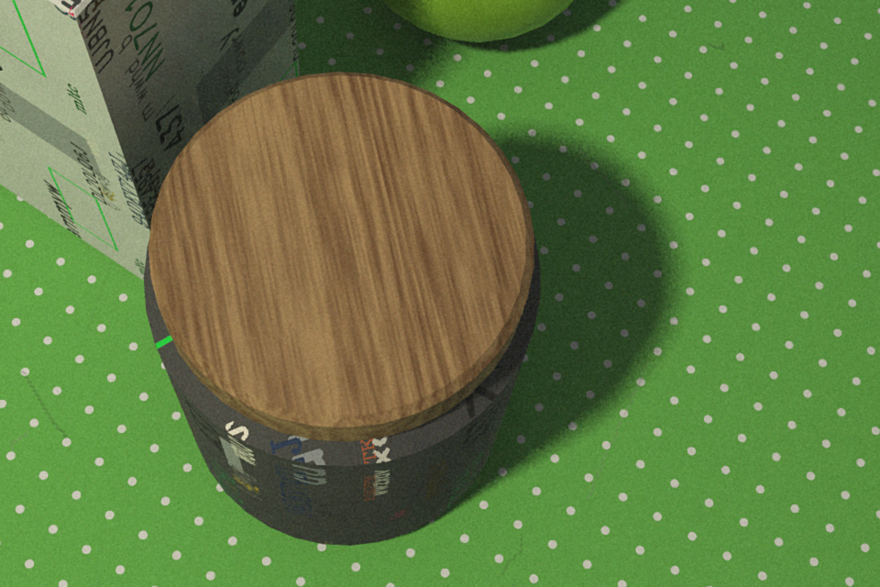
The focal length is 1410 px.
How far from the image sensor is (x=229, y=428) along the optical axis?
0.983 feet

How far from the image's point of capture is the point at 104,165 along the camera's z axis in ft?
1.105

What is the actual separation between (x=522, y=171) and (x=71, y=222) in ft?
0.442

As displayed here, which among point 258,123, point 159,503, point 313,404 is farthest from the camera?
point 159,503

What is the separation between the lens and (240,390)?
0.929 feet

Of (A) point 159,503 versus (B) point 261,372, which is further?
(A) point 159,503

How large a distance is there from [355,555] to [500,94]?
0.494 ft

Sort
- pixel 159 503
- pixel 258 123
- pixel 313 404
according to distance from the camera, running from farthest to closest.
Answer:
pixel 159 503, pixel 258 123, pixel 313 404

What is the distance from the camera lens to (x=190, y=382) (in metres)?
0.301

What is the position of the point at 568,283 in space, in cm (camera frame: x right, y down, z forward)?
(3.8, -0.3, 41.9)

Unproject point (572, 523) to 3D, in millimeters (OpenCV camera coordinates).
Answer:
(37, 64, 394)

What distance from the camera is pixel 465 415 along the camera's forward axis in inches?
11.91

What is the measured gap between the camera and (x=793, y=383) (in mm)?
412

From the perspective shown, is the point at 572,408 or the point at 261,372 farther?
the point at 572,408

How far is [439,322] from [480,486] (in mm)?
117

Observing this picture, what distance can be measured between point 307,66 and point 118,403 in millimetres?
121

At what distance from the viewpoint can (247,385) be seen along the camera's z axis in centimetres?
28.3

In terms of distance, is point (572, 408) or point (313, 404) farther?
point (572, 408)

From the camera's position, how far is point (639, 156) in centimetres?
43.6

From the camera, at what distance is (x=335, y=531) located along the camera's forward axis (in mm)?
365

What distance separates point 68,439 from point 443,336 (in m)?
0.152

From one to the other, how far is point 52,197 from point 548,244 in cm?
14.5

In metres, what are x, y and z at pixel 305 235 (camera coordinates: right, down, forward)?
(-0.028, -0.012, 0.295)
